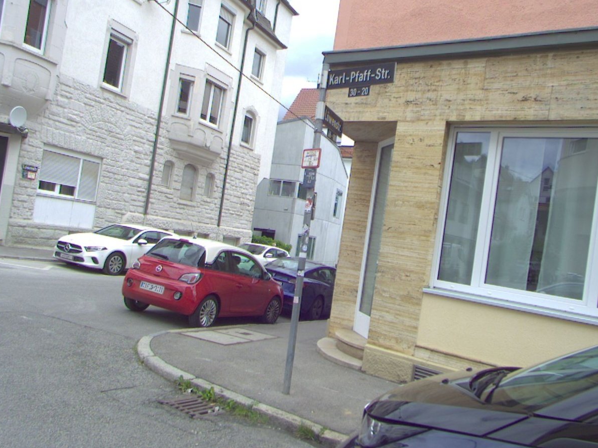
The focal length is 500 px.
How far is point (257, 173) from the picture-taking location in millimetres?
25717

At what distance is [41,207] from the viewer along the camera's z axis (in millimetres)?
15782

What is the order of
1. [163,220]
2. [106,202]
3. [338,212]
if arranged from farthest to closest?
[338,212] > [163,220] > [106,202]

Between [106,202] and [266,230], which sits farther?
[266,230]

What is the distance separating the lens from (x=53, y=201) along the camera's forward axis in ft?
52.9

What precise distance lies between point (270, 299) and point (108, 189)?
10225 mm

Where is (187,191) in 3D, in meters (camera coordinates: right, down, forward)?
(-4.83, -1.35, 21.67)

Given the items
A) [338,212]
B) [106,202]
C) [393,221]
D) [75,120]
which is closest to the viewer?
[393,221]

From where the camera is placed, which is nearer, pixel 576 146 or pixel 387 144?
pixel 576 146

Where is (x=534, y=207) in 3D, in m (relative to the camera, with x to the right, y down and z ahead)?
(2.71, -0.18, 5.63)

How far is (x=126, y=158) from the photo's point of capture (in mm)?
18400

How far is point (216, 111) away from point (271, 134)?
5812 mm

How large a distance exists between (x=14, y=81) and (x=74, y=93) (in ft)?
7.37

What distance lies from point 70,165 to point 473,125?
14.3 m

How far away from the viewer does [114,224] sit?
18251 mm

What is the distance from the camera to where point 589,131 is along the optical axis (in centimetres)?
526

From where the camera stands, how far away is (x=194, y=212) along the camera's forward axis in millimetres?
21914

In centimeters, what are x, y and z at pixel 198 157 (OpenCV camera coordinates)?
(-427, -273, 2125)

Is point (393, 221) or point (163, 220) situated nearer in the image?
point (393, 221)

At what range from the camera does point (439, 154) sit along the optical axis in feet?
19.5

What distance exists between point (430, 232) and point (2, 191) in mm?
13923

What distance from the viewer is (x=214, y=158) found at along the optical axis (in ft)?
72.0

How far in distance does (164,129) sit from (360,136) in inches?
549
